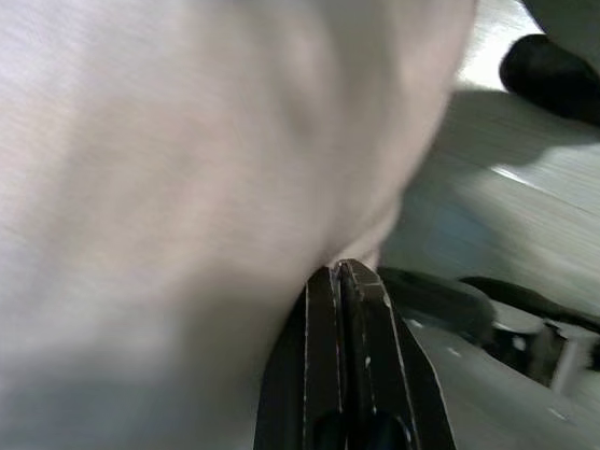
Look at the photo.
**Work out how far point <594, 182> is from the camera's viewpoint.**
20.4 inches.

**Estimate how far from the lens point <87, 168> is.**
2.5 inches.

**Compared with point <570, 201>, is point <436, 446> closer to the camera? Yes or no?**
Yes.

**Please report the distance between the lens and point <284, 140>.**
2.9 inches.

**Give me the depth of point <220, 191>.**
2.8 inches.

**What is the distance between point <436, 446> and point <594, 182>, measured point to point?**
22.5 inches.

